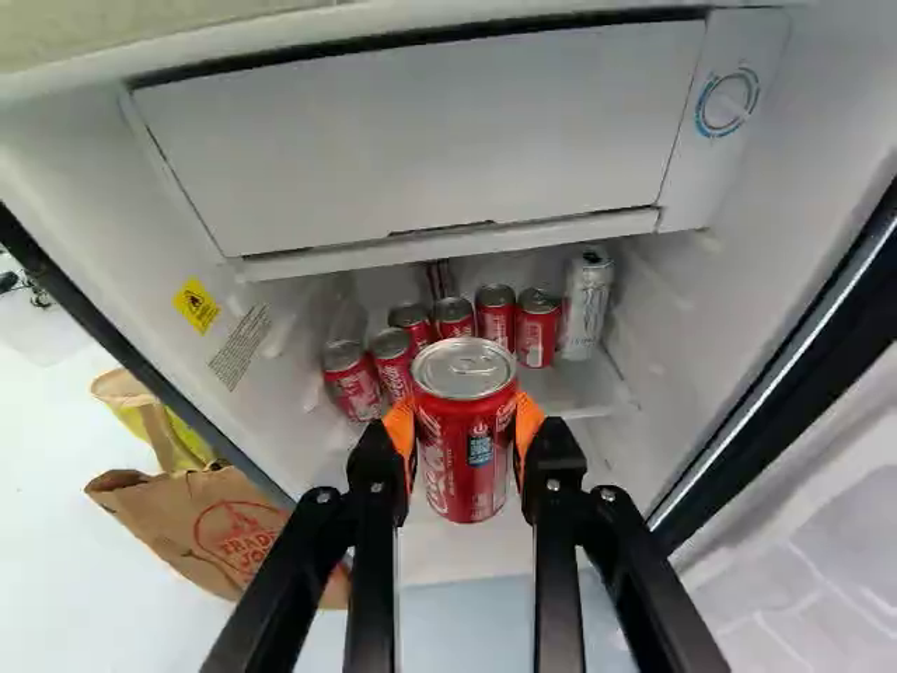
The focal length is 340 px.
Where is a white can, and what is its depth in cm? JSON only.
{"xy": [586, 306], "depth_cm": 42.2}
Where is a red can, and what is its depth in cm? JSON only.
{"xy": [464, 470], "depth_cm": 17.9}
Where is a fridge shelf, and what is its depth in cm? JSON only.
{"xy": [575, 382], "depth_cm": 47.7}
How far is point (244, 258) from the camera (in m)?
0.252
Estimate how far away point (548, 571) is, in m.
0.098
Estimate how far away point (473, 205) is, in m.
0.236
